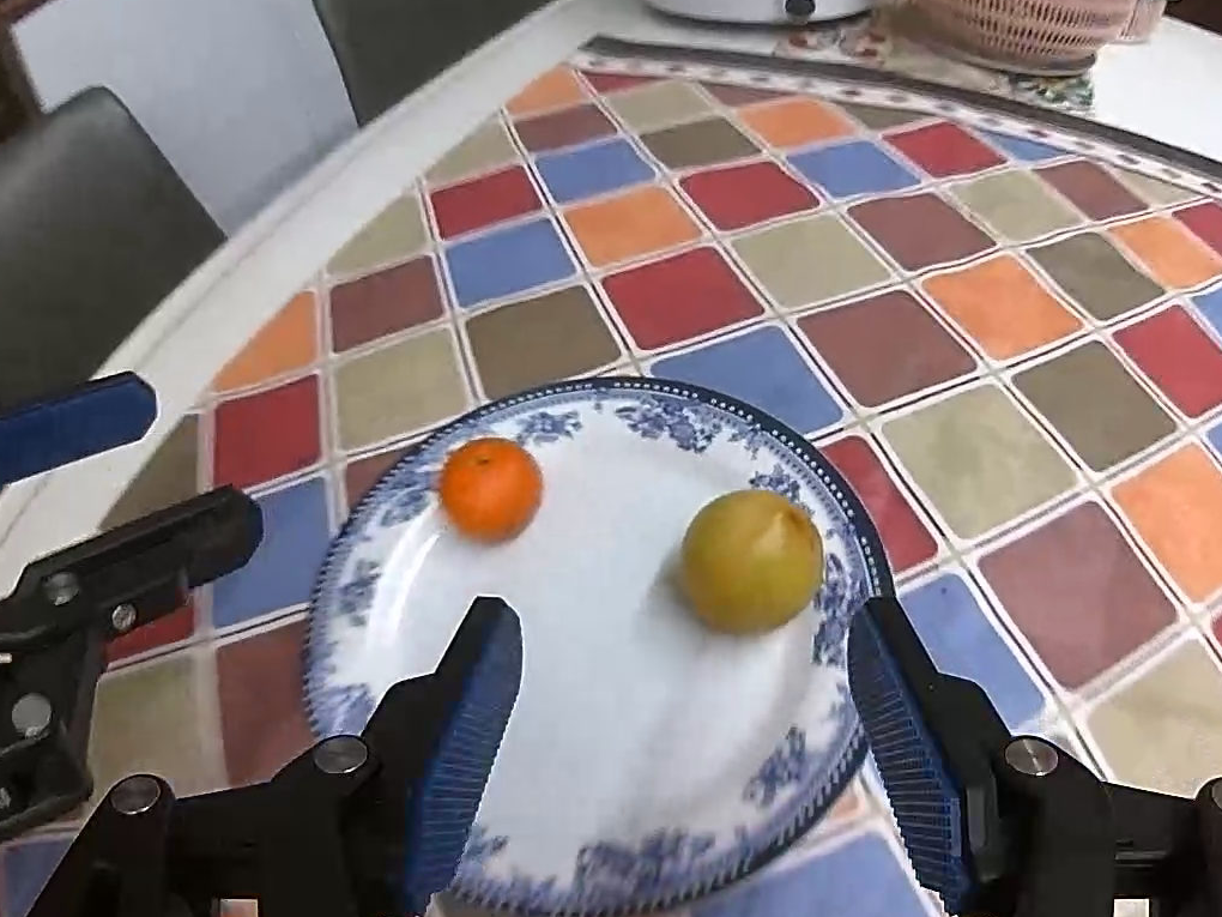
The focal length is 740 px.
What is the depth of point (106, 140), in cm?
59.5
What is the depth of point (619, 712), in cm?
23.8
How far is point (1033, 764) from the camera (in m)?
0.072
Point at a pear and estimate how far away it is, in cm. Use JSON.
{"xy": [749, 554], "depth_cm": 23.1}
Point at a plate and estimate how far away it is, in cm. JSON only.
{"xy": [670, 754], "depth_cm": 22.7}
